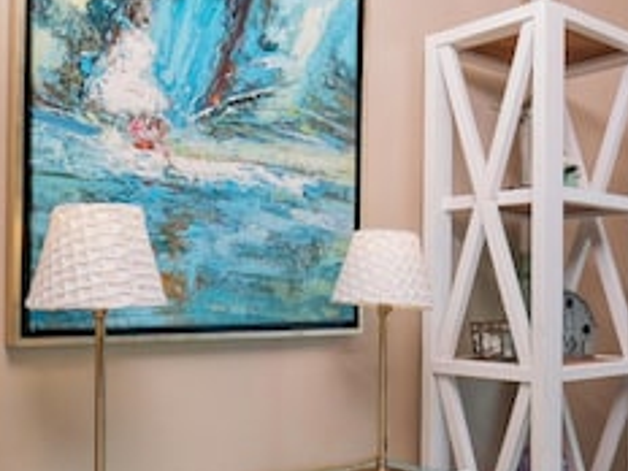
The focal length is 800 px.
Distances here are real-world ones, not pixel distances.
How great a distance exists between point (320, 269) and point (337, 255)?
0.24ft

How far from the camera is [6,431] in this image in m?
1.57

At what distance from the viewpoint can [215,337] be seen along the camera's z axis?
1879mm

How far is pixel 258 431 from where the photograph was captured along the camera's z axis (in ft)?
6.48

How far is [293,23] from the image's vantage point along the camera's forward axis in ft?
6.92

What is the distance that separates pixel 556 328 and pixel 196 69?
3.76ft

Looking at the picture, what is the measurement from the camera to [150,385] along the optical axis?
178 centimetres

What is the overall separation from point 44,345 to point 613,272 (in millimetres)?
1774

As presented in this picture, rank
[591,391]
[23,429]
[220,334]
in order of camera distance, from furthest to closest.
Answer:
1. [591,391]
2. [220,334]
3. [23,429]

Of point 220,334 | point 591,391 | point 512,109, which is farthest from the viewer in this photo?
point 591,391

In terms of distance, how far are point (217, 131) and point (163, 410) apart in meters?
0.67

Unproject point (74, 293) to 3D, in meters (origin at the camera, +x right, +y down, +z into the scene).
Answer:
(-0.41, 0.10, 1.33)

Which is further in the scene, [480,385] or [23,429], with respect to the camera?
[480,385]

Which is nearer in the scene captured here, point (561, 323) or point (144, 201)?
point (144, 201)

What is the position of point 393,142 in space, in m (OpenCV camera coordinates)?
(0.23, -0.26, 2.40)

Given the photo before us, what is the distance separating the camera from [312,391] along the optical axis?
2.11 m

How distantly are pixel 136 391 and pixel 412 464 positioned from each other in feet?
3.24

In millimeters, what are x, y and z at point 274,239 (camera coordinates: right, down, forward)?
(-102, 16, 2025)

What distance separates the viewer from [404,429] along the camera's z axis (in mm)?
2356

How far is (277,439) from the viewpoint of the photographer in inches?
79.3

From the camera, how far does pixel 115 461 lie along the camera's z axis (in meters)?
1.71

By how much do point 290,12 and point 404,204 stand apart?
0.66 metres

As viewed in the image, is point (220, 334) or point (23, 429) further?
point (220, 334)
